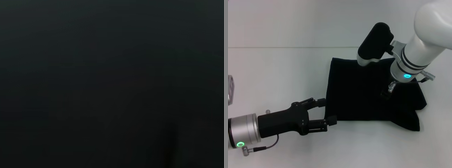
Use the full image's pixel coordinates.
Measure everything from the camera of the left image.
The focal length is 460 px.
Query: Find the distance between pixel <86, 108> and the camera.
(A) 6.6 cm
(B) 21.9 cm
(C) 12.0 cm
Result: B
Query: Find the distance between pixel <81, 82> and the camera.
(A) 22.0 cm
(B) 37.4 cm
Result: A
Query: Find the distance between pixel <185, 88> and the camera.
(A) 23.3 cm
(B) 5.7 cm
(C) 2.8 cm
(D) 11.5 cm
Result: A
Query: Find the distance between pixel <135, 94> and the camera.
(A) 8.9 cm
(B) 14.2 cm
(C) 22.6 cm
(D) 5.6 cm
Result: C
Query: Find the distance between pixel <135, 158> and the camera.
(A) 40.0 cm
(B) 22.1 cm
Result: B
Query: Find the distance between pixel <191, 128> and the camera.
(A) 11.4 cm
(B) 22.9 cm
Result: B
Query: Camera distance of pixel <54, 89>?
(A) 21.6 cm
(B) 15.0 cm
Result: A
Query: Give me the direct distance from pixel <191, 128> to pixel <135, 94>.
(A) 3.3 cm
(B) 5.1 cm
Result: A
